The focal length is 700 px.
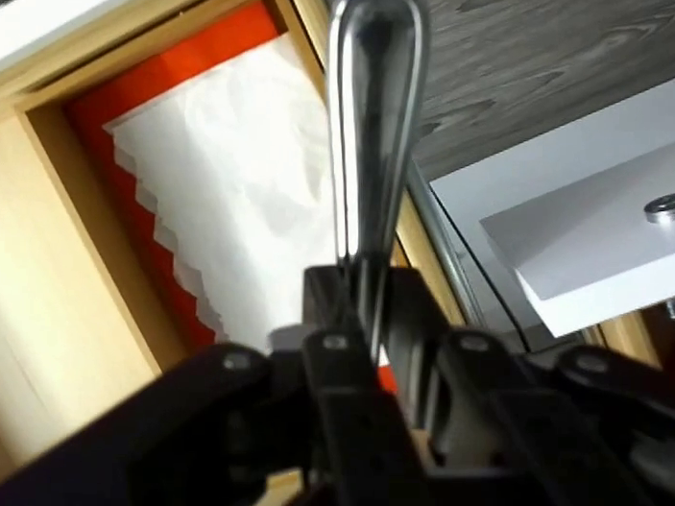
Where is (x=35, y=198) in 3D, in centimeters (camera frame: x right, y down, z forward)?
(-19.1, -3.5, 42.5)

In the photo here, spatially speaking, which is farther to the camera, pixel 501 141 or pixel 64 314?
pixel 501 141

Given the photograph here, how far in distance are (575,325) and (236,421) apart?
0.26 meters

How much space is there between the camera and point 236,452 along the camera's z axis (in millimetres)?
119

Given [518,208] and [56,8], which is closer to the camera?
[56,8]

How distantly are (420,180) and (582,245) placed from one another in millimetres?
88

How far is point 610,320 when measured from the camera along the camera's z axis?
36.4 cm

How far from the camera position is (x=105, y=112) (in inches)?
15.41

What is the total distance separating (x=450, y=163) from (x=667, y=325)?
2.602ft

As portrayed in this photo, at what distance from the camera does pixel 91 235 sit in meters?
0.37

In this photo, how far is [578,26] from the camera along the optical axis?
3.556ft

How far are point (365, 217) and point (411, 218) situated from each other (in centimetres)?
19.2

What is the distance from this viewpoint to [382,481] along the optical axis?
0.09 meters

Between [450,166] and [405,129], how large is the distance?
101.1cm

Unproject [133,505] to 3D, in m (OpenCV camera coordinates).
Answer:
(-0.026, 0.033, 0.089)

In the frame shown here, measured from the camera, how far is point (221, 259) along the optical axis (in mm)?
417

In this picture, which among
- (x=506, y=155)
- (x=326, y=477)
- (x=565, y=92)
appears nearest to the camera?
(x=326, y=477)

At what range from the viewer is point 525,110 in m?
1.12

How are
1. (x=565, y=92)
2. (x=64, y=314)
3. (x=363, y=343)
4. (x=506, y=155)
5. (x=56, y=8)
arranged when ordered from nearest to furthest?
(x=363, y=343)
(x=56, y=8)
(x=64, y=314)
(x=506, y=155)
(x=565, y=92)

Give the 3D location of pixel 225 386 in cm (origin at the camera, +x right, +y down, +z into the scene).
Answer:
(-1.8, 2.1, 11.2)

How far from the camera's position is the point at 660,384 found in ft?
0.41

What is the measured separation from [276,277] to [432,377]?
0.28 m

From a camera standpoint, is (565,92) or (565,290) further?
(565,92)
